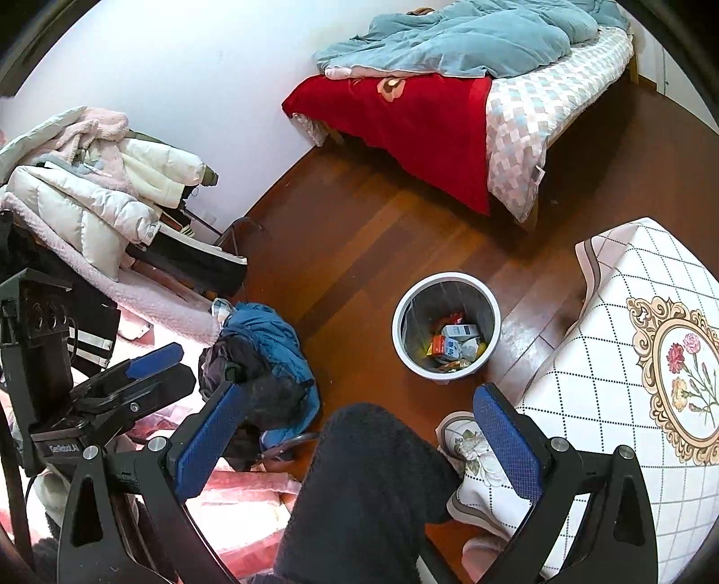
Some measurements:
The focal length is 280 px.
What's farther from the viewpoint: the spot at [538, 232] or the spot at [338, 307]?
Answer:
the spot at [338, 307]
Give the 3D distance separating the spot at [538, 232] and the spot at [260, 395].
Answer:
103.2 cm
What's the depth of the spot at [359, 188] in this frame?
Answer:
129.6 cm
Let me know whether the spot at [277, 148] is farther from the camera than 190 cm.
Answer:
no
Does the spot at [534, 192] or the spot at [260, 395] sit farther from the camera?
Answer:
the spot at [260, 395]
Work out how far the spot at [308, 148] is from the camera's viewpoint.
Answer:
162.8 cm
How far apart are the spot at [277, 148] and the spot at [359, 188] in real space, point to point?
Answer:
69.8 cm
